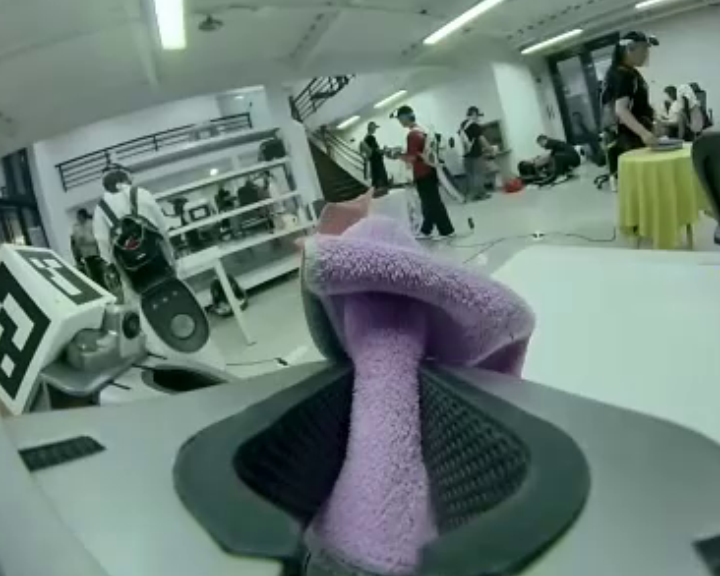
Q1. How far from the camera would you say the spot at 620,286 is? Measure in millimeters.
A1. ~379 mm

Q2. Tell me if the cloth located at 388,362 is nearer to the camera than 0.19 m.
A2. yes

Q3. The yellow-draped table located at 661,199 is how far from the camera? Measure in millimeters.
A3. ~1149 mm

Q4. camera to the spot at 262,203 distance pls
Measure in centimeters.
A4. ~325 cm

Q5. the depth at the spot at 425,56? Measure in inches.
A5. ~144 in

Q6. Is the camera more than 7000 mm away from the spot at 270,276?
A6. no

